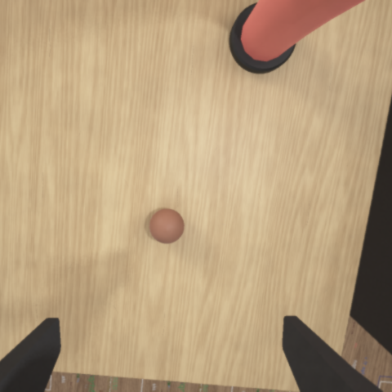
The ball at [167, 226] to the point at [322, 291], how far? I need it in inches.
Close to 10.9 in.

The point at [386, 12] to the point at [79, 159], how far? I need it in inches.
Close to 19.0 in.

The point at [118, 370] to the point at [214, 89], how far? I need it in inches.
Close to 18.2 in.

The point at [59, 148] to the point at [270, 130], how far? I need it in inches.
Close to 12.1 in.

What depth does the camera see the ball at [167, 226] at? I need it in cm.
That's 45.3 cm.

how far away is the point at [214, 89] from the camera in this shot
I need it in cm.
Estimated at 48.0 cm.

